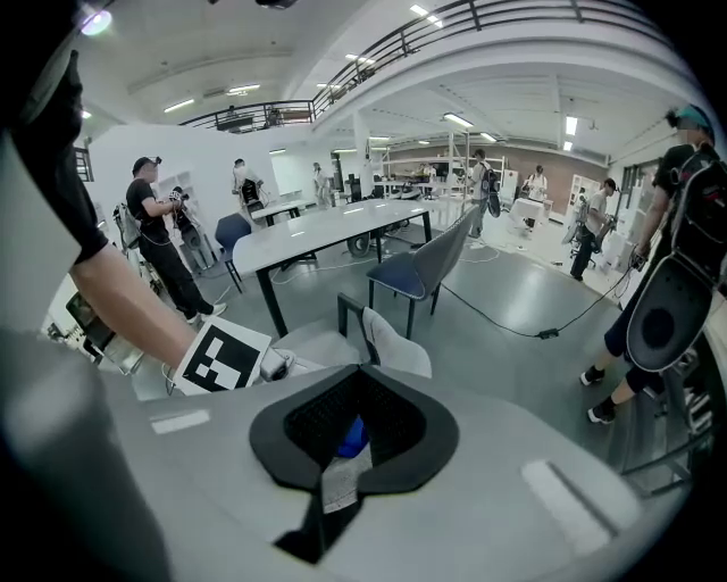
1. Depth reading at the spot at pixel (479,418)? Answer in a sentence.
The camera sees the spot at pixel (479,418) at a depth of 0.05m.
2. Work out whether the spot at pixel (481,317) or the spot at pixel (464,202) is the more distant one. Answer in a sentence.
Of the spot at pixel (481,317) and the spot at pixel (464,202), the more remote from the camera is the spot at pixel (464,202).
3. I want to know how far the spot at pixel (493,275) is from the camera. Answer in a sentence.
Along the camera's viewing axis, the spot at pixel (493,275) is 1.48m out.
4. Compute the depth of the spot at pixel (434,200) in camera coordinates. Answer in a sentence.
The spot at pixel (434,200) appears at a camera distance of 2.79m.
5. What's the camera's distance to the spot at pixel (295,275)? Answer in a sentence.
In this image, the depth of the spot at pixel (295,275) is roughly 1.84m.
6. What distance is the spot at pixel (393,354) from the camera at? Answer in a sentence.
The spot at pixel (393,354) is at a depth of 0.29m.
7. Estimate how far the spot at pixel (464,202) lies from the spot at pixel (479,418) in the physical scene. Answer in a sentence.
The vector from the spot at pixel (479,418) to the spot at pixel (464,202) has a length of 3.36m.
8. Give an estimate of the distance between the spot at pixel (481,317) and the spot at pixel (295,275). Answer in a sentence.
The spot at pixel (481,317) and the spot at pixel (295,275) sit about 1.80m from each other.
